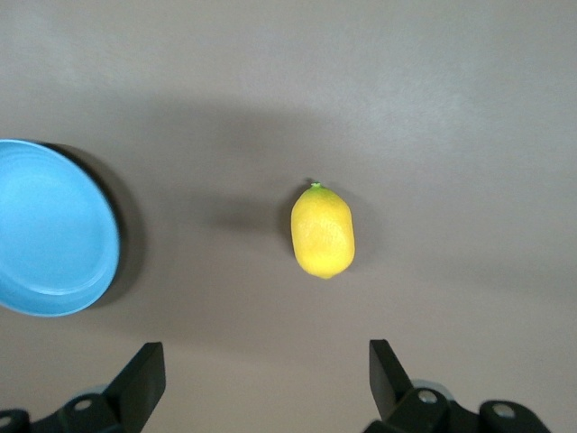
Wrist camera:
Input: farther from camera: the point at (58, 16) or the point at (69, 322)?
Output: The point at (69, 322).
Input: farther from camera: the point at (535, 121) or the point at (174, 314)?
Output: The point at (174, 314).
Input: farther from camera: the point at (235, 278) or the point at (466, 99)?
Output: The point at (235, 278).
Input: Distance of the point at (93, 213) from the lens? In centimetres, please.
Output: About 36.8 centimetres.
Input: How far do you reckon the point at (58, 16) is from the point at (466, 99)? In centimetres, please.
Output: About 39.4 centimetres.
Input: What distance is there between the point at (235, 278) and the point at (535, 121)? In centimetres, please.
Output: About 33.6 centimetres.
